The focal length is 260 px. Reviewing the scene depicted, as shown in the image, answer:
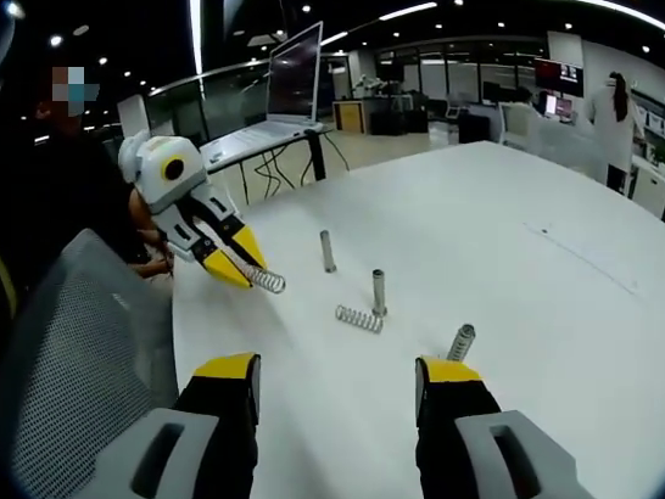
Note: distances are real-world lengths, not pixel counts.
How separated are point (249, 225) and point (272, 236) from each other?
83 mm

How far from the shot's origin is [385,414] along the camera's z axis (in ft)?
0.594

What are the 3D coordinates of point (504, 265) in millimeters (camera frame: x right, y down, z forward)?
(240, 23, 301)

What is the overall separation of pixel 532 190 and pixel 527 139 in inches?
25.37

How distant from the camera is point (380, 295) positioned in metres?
0.256

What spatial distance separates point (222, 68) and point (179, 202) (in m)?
6.534

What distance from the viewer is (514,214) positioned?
1.331 feet

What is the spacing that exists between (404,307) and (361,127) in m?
5.093

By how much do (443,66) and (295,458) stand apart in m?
6.725

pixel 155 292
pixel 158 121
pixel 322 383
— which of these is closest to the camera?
pixel 322 383

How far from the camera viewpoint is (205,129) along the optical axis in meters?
5.030

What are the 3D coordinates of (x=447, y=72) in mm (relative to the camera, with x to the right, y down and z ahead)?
(2673, -4115, 4510)

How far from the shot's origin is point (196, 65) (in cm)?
425.2

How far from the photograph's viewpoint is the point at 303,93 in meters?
0.497

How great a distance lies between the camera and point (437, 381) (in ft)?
0.249

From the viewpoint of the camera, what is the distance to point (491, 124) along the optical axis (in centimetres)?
336.8

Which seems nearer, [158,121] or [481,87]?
[481,87]

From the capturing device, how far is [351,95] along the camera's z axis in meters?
5.216

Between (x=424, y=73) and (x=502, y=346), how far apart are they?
6.673 metres

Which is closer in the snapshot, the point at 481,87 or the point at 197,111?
the point at 481,87

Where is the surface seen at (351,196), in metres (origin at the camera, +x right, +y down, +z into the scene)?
(0.040, -0.113, 0.540)

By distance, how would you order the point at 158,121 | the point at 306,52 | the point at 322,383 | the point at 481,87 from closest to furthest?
the point at 322,383, the point at 306,52, the point at 481,87, the point at 158,121
